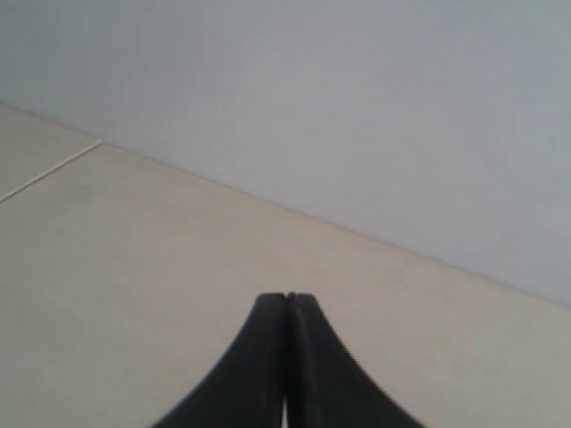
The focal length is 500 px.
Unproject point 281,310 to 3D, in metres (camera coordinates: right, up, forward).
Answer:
(-0.001, -0.020, 0.105)

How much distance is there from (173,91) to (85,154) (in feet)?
0.495

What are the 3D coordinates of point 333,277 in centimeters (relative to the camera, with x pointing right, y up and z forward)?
(5.7, -7.6, 61.0)

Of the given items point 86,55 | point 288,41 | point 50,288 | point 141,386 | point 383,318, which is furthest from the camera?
point 86,55

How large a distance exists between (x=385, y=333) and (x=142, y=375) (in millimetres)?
259

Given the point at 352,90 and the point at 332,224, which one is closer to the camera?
the point at 352,90

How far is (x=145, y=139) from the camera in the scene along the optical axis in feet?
2.402

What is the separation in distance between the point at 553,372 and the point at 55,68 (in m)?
0.736

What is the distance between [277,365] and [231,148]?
639mm

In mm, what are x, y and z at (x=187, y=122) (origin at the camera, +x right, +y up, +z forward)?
(-138, 128, 706)

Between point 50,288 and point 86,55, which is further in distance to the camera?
point 86,55

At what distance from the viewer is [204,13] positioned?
0.624 meters

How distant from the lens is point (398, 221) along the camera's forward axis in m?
0.713

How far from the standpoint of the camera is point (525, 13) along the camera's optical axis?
1.802 ft

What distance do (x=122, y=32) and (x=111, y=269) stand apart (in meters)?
0.328

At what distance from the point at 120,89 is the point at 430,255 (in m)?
0.496

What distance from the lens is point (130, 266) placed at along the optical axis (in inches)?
20.84

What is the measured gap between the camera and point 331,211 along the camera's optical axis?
2.389 feet

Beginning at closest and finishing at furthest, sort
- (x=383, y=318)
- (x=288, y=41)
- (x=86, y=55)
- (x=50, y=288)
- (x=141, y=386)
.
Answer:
(x=141, y=386) → (x=50, y=288) → (x=383, y=318) → (x=288, y=41) → (x=86, y=55)

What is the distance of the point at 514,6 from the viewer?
0.548 metres

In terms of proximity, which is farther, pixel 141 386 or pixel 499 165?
pixel 499 165

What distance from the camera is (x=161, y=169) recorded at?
28.51 inches

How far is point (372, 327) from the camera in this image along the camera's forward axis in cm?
55.2
